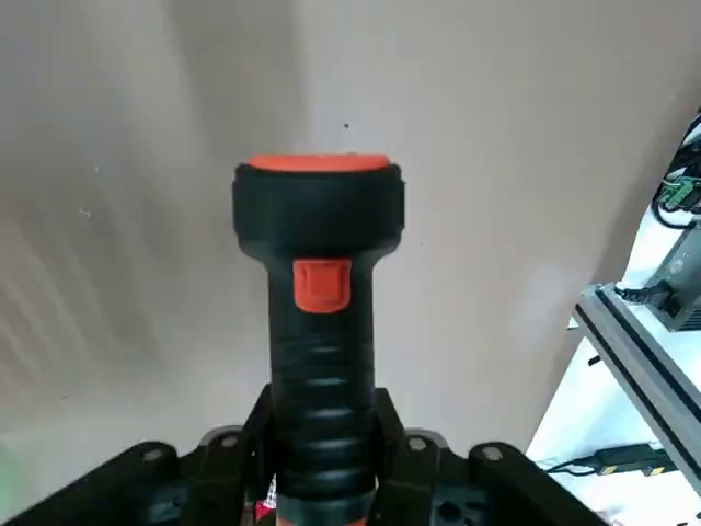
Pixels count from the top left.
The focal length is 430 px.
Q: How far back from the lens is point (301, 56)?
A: Approximately 29cm
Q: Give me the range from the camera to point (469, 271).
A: Approximately 43cm
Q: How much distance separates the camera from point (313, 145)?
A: Approximately 33cm
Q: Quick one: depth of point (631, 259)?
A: Approximately 44cm
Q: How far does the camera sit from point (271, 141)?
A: Approximately 32cm
